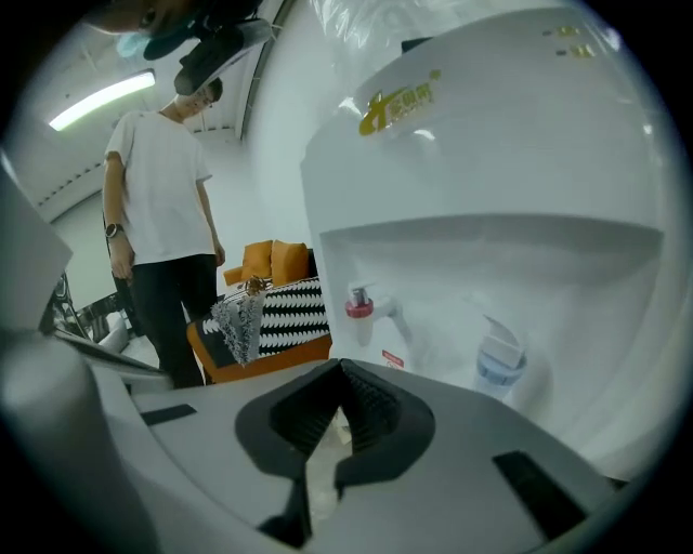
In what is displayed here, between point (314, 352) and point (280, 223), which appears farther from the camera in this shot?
point (280, 223)

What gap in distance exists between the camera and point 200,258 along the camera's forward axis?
0.488 metres

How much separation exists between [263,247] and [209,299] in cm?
141.1

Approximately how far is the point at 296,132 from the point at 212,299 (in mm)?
994

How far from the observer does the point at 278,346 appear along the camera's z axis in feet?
1.665

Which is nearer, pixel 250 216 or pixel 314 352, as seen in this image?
pixel 314 352

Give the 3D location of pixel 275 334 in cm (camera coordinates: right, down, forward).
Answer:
(-23.6, 19.3, 50.6)

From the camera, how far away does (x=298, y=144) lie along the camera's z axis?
779 millimetres

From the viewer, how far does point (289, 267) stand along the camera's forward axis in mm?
832

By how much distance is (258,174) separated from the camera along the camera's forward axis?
64.12 inches

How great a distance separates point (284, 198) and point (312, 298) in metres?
0.985

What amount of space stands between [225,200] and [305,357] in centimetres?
237.7

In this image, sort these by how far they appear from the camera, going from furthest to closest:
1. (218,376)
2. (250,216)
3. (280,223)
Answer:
1. (250,216)
2. (280,223)
3. (218,376)

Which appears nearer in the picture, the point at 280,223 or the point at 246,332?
the point at 246,332

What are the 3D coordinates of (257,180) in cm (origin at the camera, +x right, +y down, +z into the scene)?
(-110.8, -121.6, 171.4)

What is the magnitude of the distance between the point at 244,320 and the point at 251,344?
0.082 m

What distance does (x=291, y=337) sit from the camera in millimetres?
532

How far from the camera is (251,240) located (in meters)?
1.996

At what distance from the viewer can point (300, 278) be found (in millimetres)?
840

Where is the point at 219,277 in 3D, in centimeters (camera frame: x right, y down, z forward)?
(-160.5, 0.1, 176.7)

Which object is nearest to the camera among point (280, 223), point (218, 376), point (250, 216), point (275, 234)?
point (218, 376)

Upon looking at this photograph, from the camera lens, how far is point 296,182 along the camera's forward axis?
3.090 ft

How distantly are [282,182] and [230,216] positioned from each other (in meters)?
1.293
